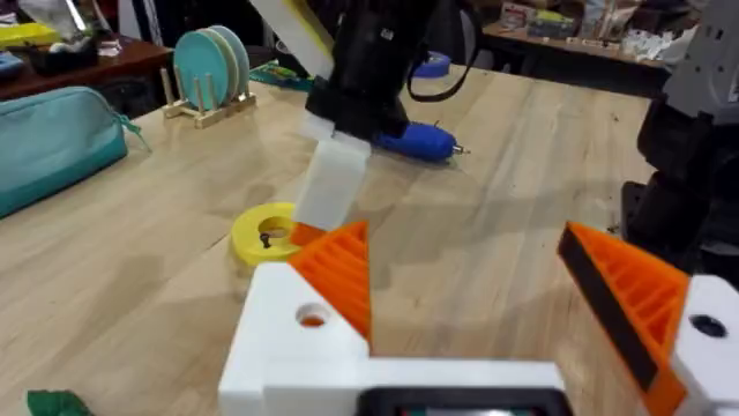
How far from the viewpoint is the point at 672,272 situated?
173 millimetres

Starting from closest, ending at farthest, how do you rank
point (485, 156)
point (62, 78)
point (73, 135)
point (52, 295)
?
point (52, 295), point (73, 135), point (485, 156), point (62, 78)

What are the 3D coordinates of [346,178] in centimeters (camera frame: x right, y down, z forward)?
(-1.2, -2.1, 25.5)

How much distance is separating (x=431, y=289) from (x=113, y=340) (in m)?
0.268

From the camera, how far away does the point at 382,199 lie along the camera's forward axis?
1.659ft

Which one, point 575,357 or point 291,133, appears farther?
point 291,133

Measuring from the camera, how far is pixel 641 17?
4.864 ft

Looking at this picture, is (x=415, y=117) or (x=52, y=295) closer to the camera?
(x=52, y=295)

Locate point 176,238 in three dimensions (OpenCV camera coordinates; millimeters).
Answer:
(-196, 27, 434)

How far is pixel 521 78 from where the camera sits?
897 mm

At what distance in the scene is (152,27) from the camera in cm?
242.4

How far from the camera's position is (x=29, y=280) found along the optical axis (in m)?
0.379

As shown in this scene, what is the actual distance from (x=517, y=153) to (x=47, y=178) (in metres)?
0.600

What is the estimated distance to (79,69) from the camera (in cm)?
113.4

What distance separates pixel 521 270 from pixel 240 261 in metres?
0.275

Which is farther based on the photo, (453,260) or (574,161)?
(574,161)

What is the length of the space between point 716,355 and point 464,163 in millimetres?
466

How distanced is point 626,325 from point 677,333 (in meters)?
0.042

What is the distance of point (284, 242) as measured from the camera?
1.352 feet

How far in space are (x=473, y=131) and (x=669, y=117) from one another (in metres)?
0.321

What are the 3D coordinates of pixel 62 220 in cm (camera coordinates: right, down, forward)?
(-32.6, 0.8, 45.1)

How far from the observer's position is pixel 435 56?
893mm

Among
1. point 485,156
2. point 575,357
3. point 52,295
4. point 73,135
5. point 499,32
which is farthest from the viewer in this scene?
point 499,32
